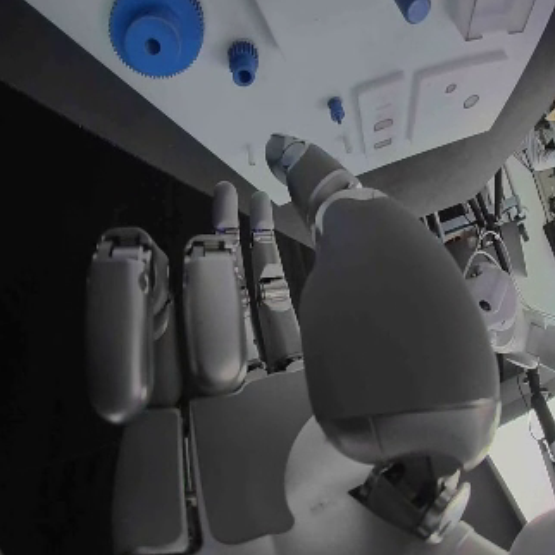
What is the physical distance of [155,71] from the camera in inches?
4.43

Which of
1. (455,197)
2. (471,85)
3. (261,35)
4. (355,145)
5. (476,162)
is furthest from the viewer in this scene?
(455,197)

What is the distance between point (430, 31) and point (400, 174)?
265 mm

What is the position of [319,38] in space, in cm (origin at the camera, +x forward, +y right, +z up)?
(11.9, 2.5, 12.7)

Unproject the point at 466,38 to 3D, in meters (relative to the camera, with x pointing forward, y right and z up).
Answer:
(0.097, 0.141, 0.141)

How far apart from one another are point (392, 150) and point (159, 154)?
0.288 metres

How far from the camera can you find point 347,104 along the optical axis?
0.619 feet

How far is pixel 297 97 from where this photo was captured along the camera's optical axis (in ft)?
0.578

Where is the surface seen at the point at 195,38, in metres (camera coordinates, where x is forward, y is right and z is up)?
(0.106, -0.054, 0.112)

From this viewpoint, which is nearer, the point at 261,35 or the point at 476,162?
the point at 261,35

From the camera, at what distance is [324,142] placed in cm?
24.0

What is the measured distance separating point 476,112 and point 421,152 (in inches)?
4.24

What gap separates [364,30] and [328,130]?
105mm

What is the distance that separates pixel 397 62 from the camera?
0.145 metres

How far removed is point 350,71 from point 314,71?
0.106ft

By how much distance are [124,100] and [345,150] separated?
239 mm

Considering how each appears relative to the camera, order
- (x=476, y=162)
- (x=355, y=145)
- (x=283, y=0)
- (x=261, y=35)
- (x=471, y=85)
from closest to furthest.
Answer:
(x=283, y=0) → (x=261, y=35) → (x=471, y=85) → (x=355, y=145) → (x=476, y=162)

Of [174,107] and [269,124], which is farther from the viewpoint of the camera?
[269,124]

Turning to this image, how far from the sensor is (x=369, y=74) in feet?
0.516

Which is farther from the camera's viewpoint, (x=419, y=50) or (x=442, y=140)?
(x=442, y=140)

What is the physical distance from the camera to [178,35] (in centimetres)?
9.5

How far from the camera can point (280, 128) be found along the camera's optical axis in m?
0.210

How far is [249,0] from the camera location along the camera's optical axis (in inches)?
3.84
